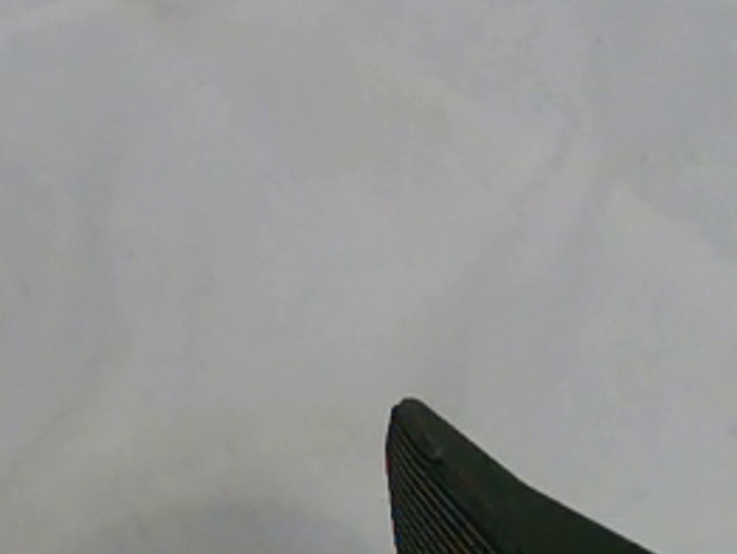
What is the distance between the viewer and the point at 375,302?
0.332 meters

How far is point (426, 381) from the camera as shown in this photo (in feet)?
1.087

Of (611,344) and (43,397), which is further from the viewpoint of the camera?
(611,344)

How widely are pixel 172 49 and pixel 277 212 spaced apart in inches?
2.38

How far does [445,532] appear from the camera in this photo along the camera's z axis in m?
0.112

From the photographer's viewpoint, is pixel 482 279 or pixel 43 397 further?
pixel 482 279

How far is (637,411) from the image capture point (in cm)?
35.3

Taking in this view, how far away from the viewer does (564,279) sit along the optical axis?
35.1 centimetres

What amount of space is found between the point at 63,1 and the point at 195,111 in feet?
0.174

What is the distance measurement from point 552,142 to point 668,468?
0.357ft

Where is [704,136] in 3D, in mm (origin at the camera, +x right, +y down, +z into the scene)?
(111, -47, 388)

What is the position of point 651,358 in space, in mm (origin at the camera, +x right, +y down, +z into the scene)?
(87, 26, 359)

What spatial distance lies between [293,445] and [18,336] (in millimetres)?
86

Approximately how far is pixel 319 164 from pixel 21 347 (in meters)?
0.106

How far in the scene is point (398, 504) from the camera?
14.5cm

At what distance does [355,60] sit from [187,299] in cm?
9.6

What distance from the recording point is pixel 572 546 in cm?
9.6

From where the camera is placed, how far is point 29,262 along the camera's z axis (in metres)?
0.309

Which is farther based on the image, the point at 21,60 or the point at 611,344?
the point at 611,344

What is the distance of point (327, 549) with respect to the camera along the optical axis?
0.318 m

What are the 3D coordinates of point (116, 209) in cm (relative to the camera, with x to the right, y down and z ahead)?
(-7.5, -2.0, 32.0)
